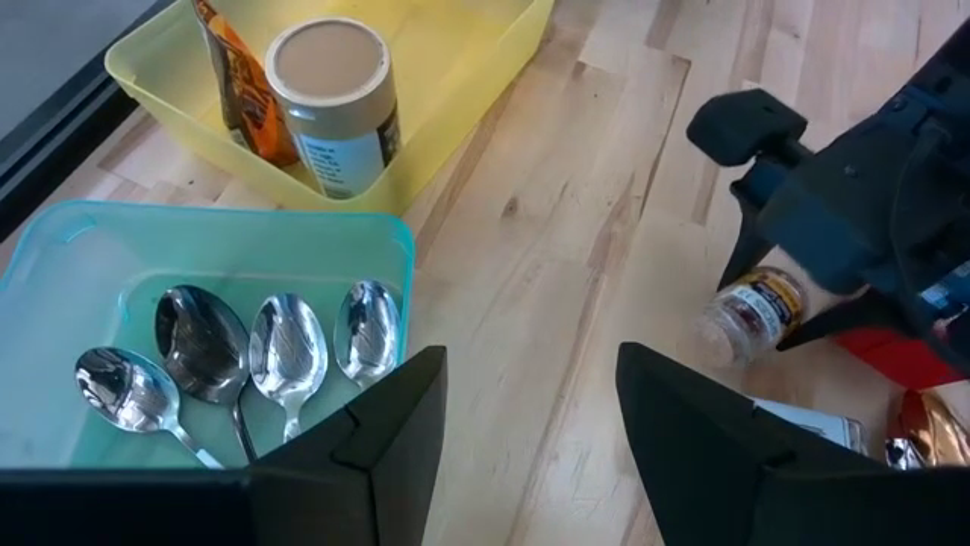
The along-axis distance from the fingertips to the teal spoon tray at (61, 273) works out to 14.0 cm.
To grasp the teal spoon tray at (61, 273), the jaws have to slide left.
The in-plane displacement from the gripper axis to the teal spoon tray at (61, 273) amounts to 23.3 cm left and 2.9 cm down.
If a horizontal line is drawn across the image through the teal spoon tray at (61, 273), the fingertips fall below it.
